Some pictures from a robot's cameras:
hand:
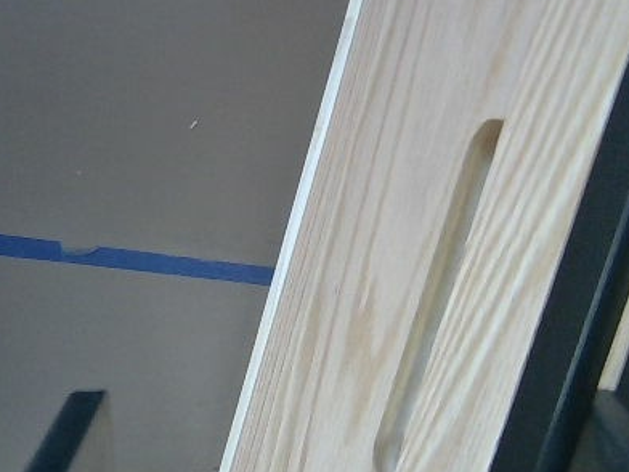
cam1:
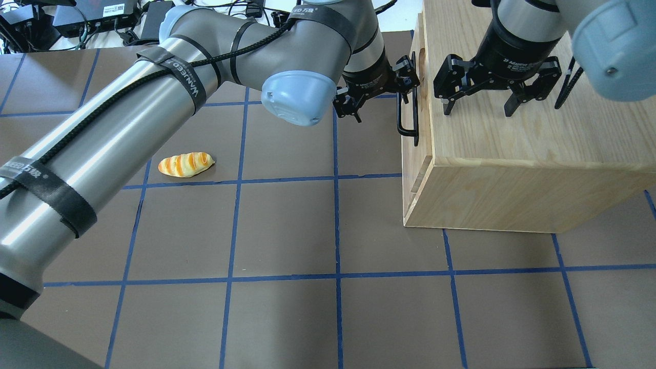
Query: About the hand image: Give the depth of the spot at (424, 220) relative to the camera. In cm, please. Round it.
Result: 26 centimetres.
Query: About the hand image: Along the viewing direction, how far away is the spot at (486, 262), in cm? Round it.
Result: 22 centimetres.
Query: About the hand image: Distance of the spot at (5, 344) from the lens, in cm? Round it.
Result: 35 centimetres.
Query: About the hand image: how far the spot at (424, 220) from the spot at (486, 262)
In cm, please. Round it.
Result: 5 centimetres.
